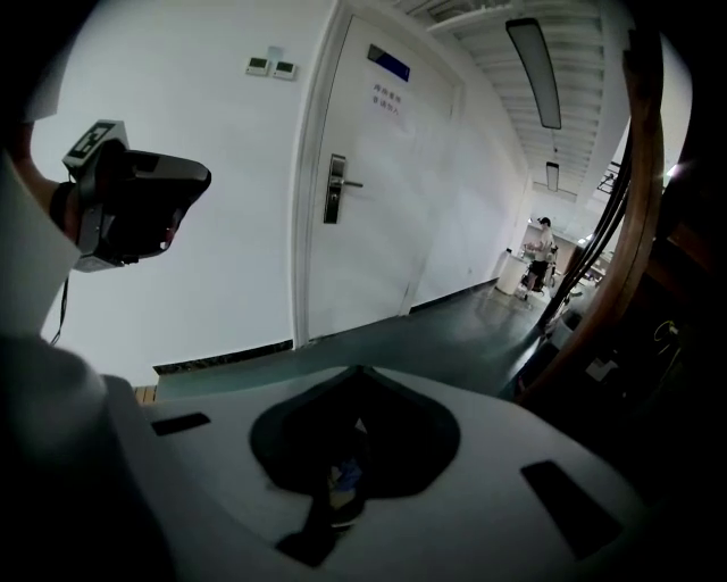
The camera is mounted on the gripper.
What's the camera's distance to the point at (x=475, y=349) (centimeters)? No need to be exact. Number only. 137
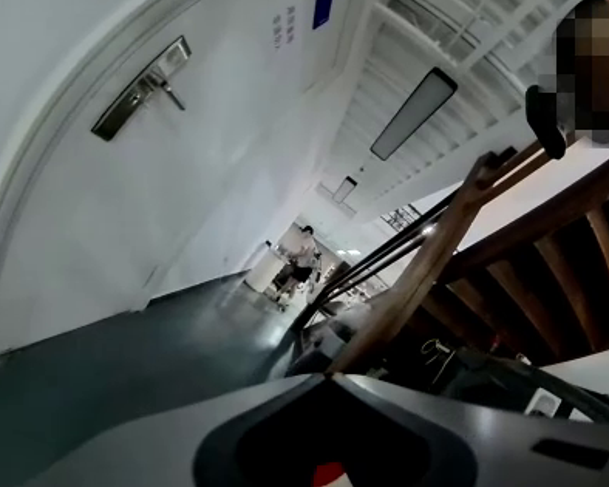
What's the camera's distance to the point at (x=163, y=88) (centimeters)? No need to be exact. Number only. 50
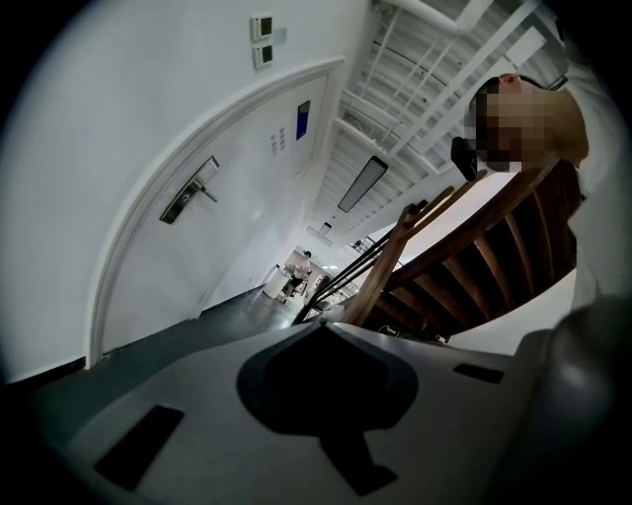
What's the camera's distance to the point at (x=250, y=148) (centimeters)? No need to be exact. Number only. 62
